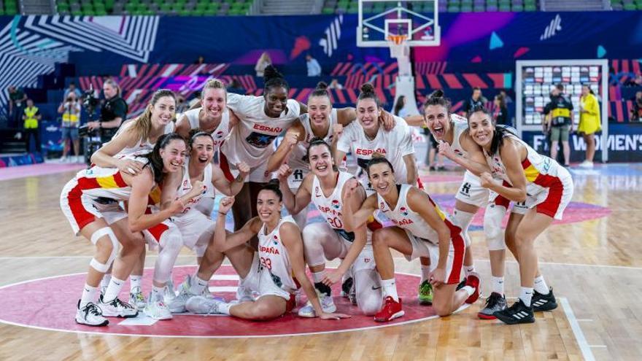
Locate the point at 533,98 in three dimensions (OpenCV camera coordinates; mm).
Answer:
(5269, -2042, 21609)

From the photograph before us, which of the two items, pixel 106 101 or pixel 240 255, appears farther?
pixel 106 101

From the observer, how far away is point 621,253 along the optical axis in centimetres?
868

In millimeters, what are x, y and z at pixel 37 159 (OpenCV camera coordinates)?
(-7316, -546, 22516)

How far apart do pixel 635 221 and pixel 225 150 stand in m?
5.90

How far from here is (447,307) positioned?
20.4ft

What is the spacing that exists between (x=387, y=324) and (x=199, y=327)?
129 cm

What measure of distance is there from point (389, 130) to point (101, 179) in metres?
2.30

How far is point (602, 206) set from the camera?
12383mm

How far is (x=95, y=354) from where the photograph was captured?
5.25 m

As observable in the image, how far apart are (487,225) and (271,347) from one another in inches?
78.1

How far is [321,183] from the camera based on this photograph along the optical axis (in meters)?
6.56

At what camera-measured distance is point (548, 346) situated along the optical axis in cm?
537

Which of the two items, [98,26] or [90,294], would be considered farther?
[98,26]

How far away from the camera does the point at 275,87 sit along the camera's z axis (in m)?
6.88

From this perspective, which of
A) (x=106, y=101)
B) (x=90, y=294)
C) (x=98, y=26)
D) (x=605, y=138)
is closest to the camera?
(x=90, y=294)

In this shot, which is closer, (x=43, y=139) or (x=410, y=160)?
(x=410, y=160)

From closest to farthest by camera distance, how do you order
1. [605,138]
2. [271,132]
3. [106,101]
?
[271,132], [106,101], [605,138]

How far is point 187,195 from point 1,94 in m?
19.8

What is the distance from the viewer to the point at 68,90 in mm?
21984

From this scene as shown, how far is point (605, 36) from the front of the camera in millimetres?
22953

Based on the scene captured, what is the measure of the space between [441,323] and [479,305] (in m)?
0.68

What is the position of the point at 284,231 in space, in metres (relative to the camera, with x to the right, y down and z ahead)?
(-0.26, 0.37, 6.37)
